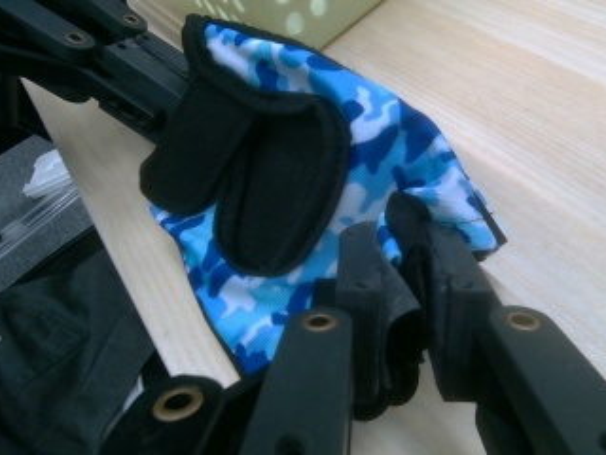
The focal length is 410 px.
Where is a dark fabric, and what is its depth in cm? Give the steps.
Location: (264, 137)
Opposite edges: (174, 114), (330, 215)
Size in pixels = √((330 − 174)² + (215 − 114)²) = 186 px
Physical size ≈ 5.9 cm
Distance = focal length × physical size / size in pixels = 410 × 5.9 / 186 = 13.0 cm
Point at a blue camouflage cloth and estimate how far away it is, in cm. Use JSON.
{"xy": [241, 311], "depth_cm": 13.7}
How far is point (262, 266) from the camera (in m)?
0.133
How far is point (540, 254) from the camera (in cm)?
13.1
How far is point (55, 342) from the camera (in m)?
0.267
